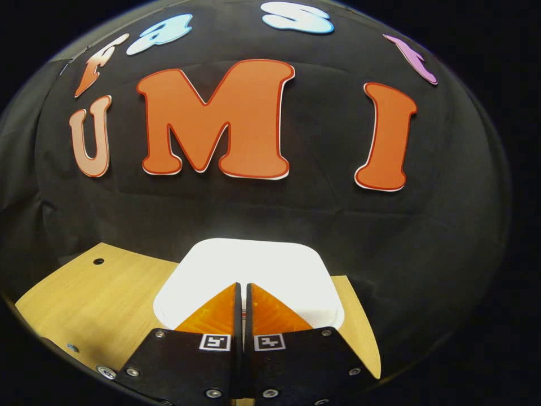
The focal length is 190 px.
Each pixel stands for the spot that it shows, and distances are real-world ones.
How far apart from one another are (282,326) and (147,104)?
0.478m

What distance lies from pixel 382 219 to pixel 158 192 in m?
0.590

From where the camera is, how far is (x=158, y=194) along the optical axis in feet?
1.324

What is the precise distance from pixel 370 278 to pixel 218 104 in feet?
2.355

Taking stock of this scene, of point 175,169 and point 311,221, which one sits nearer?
point 175,169

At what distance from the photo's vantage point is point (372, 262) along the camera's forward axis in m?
0.491

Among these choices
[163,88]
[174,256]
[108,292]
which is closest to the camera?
[163,88]

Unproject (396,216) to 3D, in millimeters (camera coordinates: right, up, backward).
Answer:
(348, -36, -406)

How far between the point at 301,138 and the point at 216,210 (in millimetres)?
264

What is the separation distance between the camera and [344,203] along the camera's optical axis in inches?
15.66

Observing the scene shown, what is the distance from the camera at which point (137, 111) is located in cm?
28.7

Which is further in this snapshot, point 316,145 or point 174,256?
point 174,256

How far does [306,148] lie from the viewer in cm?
34.0

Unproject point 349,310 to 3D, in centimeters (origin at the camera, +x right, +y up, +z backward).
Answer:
(24.2, -34.0, -39.5)

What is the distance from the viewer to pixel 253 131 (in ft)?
1.050

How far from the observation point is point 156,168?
361mm

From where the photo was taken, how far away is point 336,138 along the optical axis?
328mm

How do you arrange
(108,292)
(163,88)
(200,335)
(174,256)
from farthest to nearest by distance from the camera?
(174,256) > (108,292) > (163,88) > (200,335)

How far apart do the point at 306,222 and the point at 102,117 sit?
640mm

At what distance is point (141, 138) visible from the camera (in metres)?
0.324

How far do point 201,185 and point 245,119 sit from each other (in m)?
0.191

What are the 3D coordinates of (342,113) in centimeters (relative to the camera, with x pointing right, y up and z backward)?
(15.0, 19.9, -30.0)
